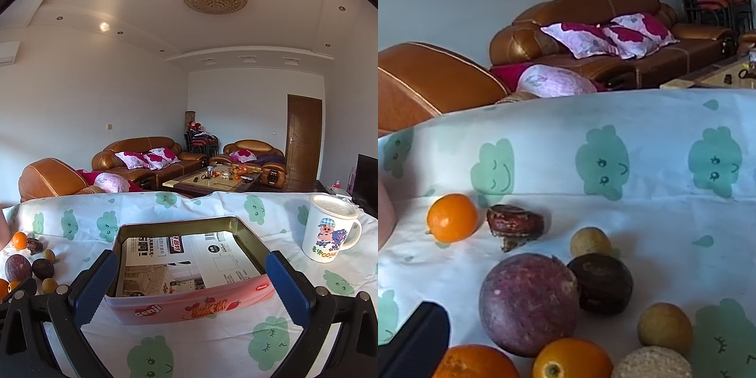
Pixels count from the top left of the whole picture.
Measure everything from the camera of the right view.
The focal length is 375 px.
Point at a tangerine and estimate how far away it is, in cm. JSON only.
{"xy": [452, 216], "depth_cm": 26.1}
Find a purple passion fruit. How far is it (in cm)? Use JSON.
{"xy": [530, 304], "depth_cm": 15.8}
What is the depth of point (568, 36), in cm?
230.1
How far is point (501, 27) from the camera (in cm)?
249.8
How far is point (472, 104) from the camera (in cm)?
106.7
